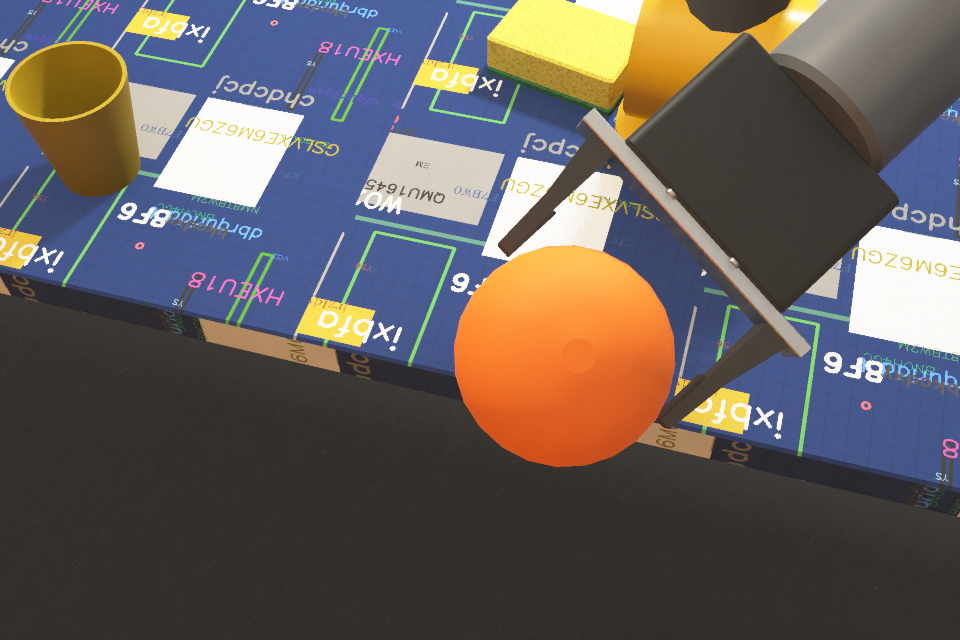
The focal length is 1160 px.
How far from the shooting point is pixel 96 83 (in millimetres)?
811

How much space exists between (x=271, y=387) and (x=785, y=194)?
122.3cm

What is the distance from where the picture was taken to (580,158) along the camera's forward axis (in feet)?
1.39

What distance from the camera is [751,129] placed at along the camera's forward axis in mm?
421

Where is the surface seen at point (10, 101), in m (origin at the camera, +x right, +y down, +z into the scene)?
(-0.306, -0.143, 0.756)

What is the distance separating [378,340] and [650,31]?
0.845 feet

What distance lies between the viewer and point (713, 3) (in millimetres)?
704

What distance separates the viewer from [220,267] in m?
0.78

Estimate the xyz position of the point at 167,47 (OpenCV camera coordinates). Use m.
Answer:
(-0.246, -0.215, 0.912)

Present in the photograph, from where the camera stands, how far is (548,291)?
1.283 ft

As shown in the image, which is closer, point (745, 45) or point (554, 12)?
point (745, 45)

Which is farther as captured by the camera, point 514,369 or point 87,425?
point 87,425

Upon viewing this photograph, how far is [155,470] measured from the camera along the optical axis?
1.50 metres

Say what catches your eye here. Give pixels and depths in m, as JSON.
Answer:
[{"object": "cup", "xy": [87, 139], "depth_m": 0.764}]

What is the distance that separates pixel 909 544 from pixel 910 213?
0.75 m

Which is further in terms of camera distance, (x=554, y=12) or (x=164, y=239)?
(x=554, y=12)

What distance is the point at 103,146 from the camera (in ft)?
2.55

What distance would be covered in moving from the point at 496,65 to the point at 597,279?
0.51 metres
